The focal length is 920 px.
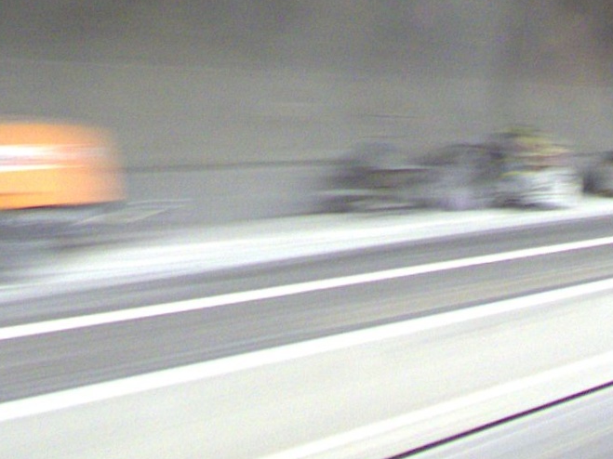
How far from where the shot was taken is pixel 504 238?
11462 mm

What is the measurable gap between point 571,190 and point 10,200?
1030cm

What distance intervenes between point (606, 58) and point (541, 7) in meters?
2.71

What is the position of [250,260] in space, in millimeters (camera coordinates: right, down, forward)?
(-579, 299, 9645)

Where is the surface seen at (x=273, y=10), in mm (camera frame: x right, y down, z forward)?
(-459, -2949, 12670)

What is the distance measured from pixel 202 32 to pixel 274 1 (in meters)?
1.24

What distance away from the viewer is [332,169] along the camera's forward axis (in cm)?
1377

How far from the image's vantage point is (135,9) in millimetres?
11277

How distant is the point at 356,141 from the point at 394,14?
2.04m

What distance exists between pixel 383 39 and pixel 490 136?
3.12 metres

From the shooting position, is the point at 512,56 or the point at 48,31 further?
the point at 512,56

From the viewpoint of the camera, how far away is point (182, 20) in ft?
38.6

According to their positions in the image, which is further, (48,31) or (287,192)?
(287,192)

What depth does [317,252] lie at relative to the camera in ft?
33.8

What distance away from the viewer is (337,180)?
543 inches

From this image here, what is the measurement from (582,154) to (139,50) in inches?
396

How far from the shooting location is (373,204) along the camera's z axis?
42.2ft

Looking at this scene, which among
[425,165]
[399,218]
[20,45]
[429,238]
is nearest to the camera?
[20,45]

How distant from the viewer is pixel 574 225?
42.4 ft

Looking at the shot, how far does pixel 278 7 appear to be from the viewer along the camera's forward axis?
12708 mm

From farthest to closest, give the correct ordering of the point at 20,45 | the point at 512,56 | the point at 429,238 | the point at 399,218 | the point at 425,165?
the point at 512,56 > the point at 425,165 > the point at 399,218 > the point at 429,238 > the point at 20,45

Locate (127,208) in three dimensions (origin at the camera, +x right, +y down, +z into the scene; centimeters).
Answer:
(-190, -22, 986)

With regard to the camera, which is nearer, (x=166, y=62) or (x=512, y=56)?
(x=166, y=62)
